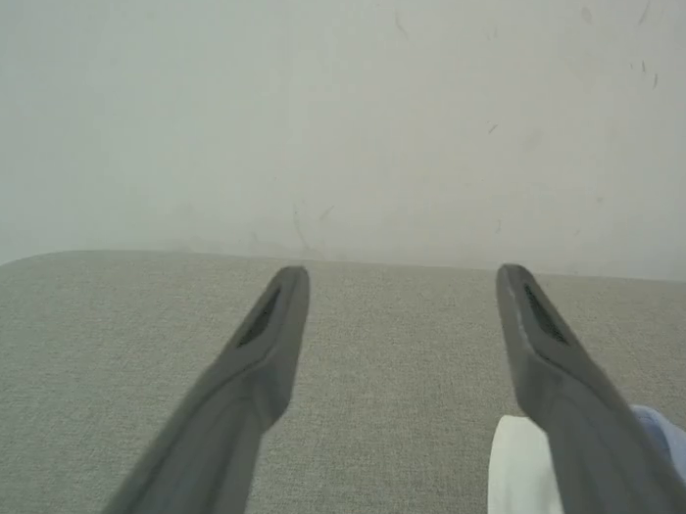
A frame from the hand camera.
[request] What is the distance between the camera and the surface at <346, 300>? Answer in a sentence.
[reply] I'd say 43.8 centimeters.
[request] What's the range from the camera to the surface at <133, 170>? Tell me briefly.
[reply] Somewhere near 63.4 centimeters.
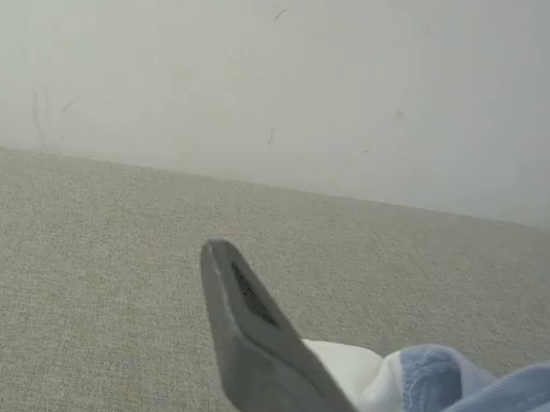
[request] What is the distance between the camera and the surface at <175, 352>? Answer in a sentence.
[reply] I'd say 26.5 centimeters.
[request] What's the range from the camera to the surface at <178, 227>? Tell me briefly.
[reply] Somewhere near 36.3 centimeters.
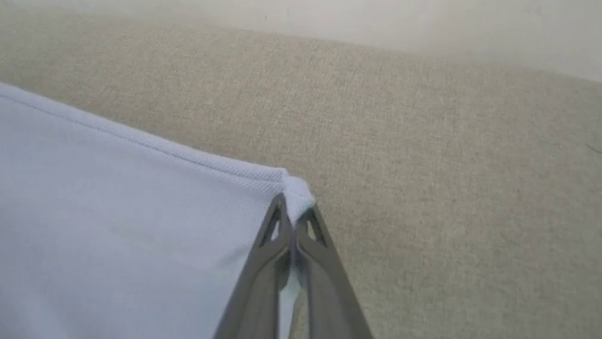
[request] What is the distance between the camera and the surface at <183, 121>? Answer in a sentence.
[reply] I'd say 22.7 centimeters.
[request] What's the range from the camera to the surface at <328, 10>? Tell me briefly.
[reply] Somewhere near 38.1 centimeters.
